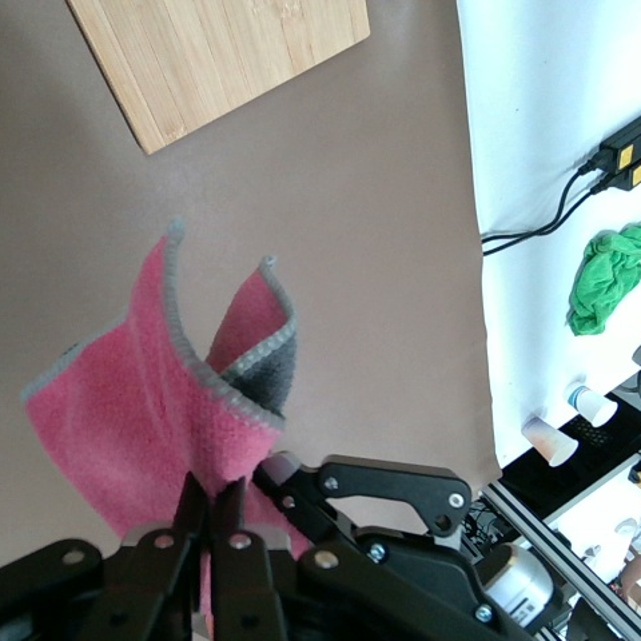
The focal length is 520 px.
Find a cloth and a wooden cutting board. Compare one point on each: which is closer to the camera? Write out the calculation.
Cloth: at (612, 267), depth ≈ 86.9 cm
Wooden cutting board: at (182, 60), depth ≈ 42.4 cm
Compare the depths: 42.4 < 86.9
Answer: wooden cutting board
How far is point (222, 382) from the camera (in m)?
0.134
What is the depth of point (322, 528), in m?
0.260
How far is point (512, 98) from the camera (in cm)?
60.6
